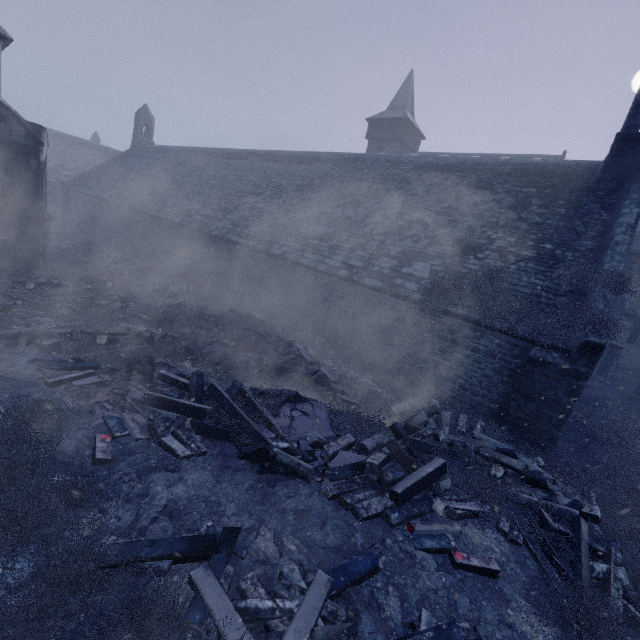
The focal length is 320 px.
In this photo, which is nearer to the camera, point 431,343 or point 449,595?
point 449,595

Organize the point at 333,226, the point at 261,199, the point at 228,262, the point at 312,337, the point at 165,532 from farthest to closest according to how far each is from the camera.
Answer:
the point at 261,199, the point at 228,262, the point at 333,226, the point at 312,337, the point at 165,532

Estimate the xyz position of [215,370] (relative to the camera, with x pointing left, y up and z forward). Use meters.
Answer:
(2.53, -1.22, 7.75)

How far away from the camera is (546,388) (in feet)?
25.7

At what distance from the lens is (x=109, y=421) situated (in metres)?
5.69

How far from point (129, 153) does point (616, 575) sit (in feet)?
146

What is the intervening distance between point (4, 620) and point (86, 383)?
4561 millimetres

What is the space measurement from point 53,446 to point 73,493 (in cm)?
132

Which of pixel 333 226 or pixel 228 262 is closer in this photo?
pixel 333 226

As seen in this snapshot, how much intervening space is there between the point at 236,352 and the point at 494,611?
7.33 m

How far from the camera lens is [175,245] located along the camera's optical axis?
19594mm

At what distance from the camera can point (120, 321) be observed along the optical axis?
361 inches

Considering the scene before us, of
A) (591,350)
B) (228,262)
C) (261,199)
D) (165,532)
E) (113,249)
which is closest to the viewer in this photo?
(165,532)

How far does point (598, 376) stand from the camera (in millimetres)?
18234

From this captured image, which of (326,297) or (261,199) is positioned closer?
(326,297)

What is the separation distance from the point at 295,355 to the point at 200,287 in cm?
986

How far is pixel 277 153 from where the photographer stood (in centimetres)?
2256

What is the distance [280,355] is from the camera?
29.5 ft

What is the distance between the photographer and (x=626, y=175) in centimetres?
1098

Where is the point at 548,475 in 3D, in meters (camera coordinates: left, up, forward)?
(-4.73, -3.22, 6.62)

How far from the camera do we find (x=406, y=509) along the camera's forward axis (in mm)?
5285

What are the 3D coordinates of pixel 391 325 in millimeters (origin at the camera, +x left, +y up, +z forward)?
(-2405, -185, 10766)

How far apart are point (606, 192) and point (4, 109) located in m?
20.2
